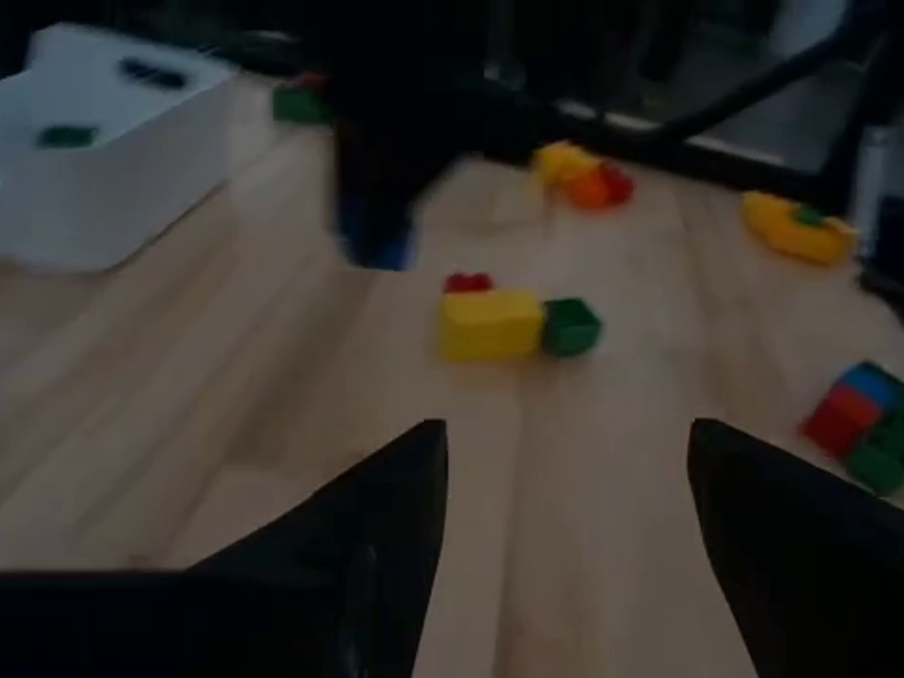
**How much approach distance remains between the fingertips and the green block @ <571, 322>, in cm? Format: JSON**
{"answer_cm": 27.7}

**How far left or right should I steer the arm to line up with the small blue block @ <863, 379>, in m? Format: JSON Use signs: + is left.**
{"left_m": -0.218}

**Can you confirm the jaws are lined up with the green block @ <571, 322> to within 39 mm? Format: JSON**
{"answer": false}

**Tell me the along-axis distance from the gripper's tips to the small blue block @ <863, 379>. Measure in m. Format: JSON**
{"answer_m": 0.274}

